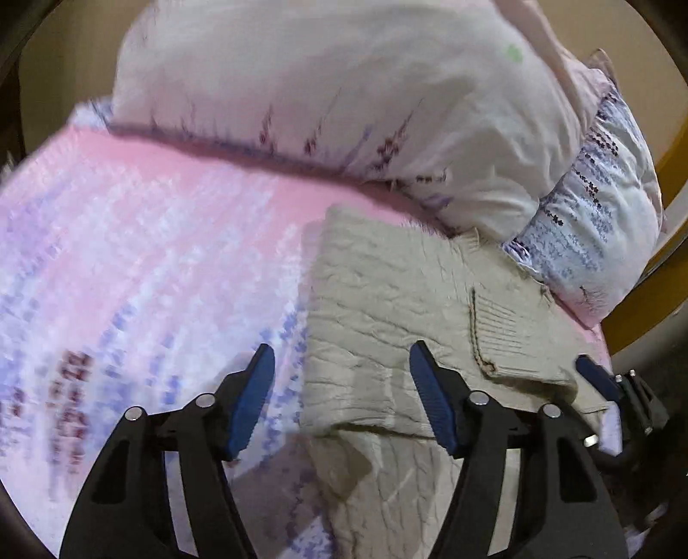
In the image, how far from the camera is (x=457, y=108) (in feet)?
0.529

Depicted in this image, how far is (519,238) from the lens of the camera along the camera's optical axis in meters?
0.320

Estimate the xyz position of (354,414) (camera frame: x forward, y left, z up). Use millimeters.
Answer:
(127, -6, -70)

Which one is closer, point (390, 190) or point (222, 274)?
point (222, 274)

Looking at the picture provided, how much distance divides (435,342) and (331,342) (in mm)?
76

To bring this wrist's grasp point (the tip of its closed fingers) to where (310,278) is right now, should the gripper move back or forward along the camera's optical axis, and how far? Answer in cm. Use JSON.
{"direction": "forward", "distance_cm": 4.6}

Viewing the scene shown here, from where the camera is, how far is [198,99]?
15.4cm

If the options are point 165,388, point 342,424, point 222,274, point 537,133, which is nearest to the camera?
point 165,388

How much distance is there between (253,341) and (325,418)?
5.6 cm

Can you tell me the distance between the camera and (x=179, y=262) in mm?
140

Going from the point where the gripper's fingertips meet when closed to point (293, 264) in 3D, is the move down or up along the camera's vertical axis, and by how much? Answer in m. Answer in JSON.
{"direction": "up", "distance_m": 0.046}

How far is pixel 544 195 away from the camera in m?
0.263

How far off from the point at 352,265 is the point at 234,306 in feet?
0.266

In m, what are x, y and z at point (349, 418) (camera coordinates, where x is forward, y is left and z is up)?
(0.125, -0.004, -0.072)

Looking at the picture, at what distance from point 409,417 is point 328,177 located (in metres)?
0.212

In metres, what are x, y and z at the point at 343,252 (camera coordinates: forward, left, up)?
(0.182, -0.001, 0.019)

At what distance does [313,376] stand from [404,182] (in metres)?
0.199

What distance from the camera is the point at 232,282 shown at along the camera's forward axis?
0.494ft

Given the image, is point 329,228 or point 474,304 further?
point 474,304

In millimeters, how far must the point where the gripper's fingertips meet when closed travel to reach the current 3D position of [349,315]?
32

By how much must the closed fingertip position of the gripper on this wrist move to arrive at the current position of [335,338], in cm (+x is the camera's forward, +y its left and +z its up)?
(2.1, 0.4, 0.1)

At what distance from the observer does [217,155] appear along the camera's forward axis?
0.202 m

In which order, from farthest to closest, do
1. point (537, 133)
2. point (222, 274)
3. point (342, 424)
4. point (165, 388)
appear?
1. point (537, 133)
2. point (222, 274)
3. point (342, 424)
4. point (165, 388)

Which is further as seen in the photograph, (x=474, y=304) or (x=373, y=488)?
(x=474, y=304)

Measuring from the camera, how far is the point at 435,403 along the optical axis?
0.086 meters

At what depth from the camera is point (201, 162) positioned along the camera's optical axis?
0.191 meters

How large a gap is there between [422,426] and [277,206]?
7.29 inches
